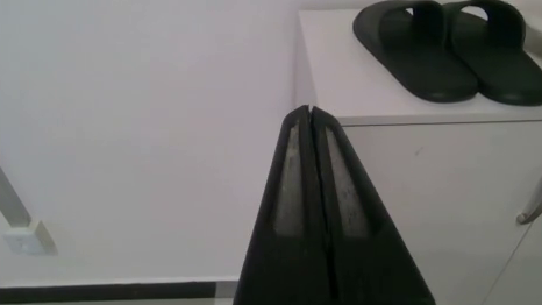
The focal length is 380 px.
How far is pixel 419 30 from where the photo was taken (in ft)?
1.12

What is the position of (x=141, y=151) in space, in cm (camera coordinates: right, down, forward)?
(-19.3, -0.2, 56.4)

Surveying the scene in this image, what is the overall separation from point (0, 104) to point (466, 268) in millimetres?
605

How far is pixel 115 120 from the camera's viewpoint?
0.53 metres

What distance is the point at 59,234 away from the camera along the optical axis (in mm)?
671

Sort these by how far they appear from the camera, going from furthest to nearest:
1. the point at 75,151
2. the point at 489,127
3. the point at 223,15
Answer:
1. the point at 75,151
2. the point at 223,15
3. the point at 489,127

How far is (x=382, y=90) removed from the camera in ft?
0.93

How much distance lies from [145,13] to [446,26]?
32.6 centimetres

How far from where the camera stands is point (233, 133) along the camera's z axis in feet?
1.81

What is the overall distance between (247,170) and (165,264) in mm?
286

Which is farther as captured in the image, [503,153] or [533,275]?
[533,275]

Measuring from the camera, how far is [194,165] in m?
0.58

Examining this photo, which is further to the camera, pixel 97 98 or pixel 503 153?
pixel 97 98

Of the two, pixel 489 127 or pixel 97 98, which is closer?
pixel 489 127

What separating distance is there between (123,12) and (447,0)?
38.8cm

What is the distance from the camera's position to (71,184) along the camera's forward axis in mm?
598

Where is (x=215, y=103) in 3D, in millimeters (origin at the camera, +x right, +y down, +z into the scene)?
(-77, -68, 518)

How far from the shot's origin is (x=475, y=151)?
287mm

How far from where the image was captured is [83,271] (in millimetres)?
742

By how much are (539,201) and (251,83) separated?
0.34 metres

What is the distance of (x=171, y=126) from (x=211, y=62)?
11.6cm

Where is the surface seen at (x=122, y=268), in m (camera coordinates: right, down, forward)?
(-0.286, 0.221, 0.739)

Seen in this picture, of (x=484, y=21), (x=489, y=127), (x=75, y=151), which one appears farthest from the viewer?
(x=75, y=151)
